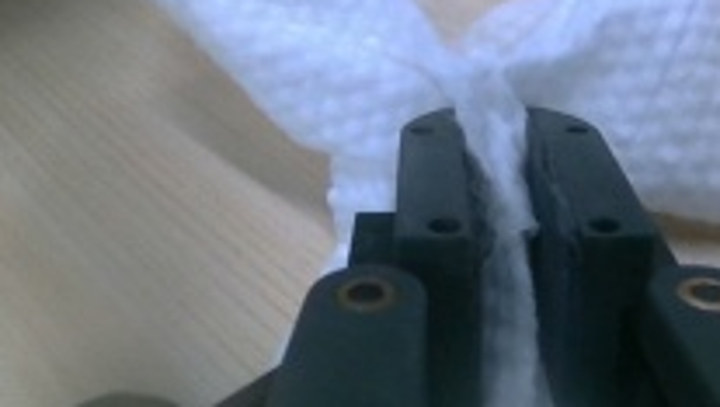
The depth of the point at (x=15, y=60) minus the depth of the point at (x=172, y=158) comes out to 2.7 cm.
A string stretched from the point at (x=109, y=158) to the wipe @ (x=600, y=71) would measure 9.5 cm.
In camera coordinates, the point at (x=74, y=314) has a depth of 13.3 cm.
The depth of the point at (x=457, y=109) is 9.5 cm.
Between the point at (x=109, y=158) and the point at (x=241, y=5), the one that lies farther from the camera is the point at (x=109, y=158).
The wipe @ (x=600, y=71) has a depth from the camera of 9.1 cm.
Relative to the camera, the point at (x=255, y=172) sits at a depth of 13.4 cm.
